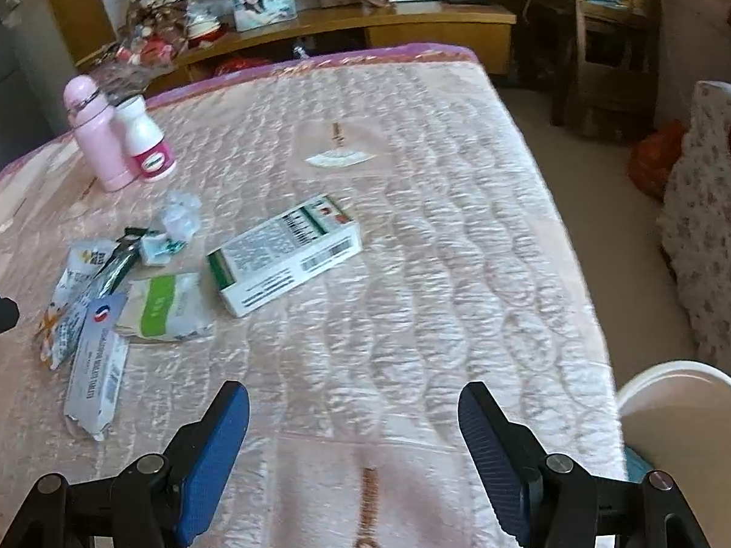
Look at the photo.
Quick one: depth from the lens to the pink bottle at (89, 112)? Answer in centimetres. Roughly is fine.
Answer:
34 centimetres
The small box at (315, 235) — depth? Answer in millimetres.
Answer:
253 millimetres
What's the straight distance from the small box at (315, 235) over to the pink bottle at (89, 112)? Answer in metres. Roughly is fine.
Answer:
0.35 metres
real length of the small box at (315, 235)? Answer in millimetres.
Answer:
102 millimetres
